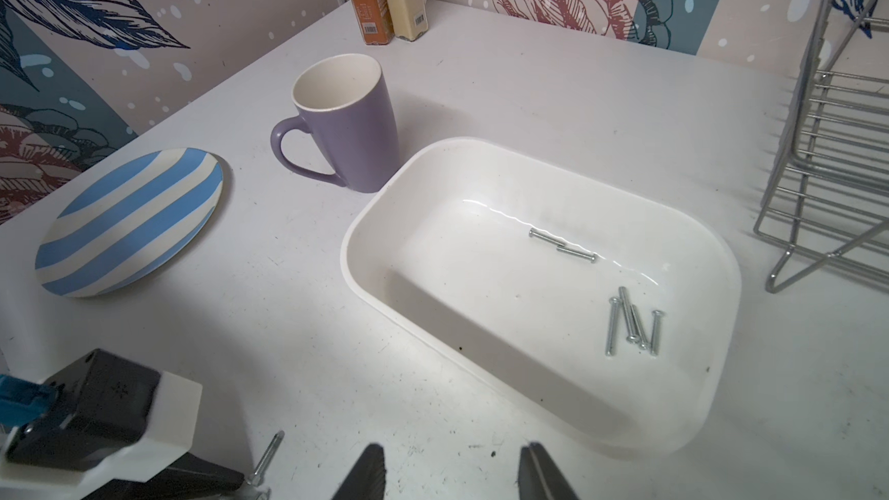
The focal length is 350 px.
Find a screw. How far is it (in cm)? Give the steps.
Location: (658, 313)
Opposite edges: (655, 356), (658, 310)
Span in pixels = sqrt((658 - 655)^2 + (356 - 310)^2) = 46 px
Actual span: about 3.3 cm
Distance = focal length * actual span / span in pixels = 350 * 3.3 / 46 = 25.1 cm
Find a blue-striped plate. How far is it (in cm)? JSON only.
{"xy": [142, 211], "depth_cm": 39.3}
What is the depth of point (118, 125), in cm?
51.0
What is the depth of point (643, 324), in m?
0.260
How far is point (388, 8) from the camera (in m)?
0.509
